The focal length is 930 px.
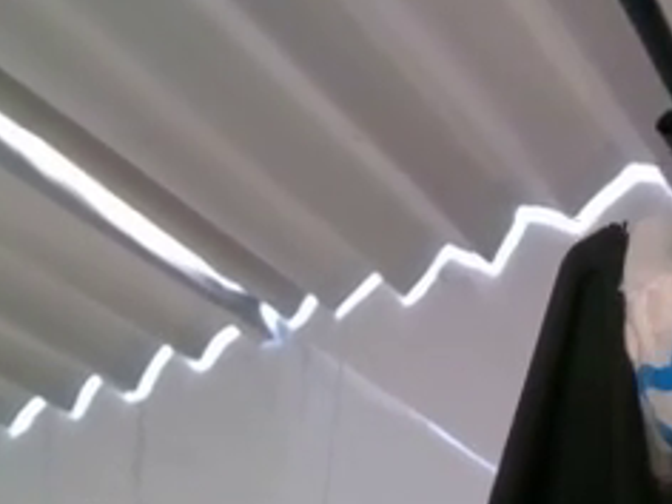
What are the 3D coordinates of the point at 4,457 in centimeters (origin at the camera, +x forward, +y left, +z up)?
(219.1, 69.0, -44.3)

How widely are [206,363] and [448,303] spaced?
557 millimetres

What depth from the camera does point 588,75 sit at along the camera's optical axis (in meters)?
1.345

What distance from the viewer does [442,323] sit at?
5.379 feet

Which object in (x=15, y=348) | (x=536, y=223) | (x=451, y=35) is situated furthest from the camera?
(x=15, y=348)

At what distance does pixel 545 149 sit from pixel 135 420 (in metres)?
1.024

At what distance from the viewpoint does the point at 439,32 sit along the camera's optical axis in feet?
4.306

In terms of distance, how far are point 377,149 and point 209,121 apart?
25.1 cm

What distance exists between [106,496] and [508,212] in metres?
0.971

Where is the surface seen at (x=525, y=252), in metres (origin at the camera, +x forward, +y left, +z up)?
(1.594, -0.327, 0.000)

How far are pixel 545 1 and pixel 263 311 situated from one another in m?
0.887

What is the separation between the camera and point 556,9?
1257 millimetres

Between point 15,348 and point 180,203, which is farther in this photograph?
point 15,348

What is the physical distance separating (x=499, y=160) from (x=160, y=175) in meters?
0.539

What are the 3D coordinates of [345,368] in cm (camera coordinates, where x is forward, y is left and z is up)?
(172.3, -2.3, -21.2)

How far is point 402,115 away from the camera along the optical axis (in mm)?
1440

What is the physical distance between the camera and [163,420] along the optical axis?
6.391 feet

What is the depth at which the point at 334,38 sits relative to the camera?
1333 millimetres

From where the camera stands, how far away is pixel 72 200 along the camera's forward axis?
1.652 metres

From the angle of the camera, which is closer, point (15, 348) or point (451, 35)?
point (451, 35)

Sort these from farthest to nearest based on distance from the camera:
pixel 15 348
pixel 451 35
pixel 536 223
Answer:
pixel 15 348, pixel 536 223, pixel 451 35

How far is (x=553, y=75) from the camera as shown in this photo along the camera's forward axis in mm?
1357
